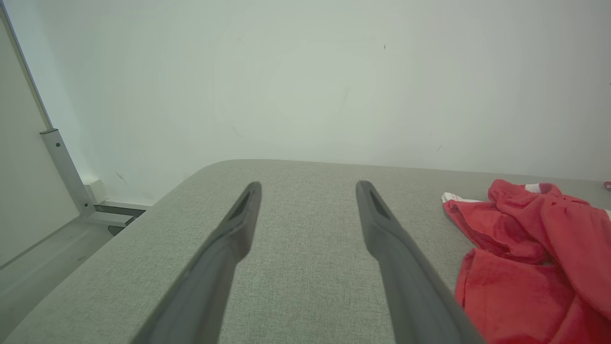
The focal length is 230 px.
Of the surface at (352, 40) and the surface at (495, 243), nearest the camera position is the surface at (495, 243).
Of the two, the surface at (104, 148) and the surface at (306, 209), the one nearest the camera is the surface at (306, 209).
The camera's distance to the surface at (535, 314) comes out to 19.6 centimeters.
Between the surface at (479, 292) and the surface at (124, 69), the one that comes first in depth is the surface at (479, 292).
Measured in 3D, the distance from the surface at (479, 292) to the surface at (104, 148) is 106.3 centimeters.
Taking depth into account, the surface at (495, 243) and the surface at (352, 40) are 52.3 centimeters apart.
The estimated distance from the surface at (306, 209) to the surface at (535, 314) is 27.1 centimeters.
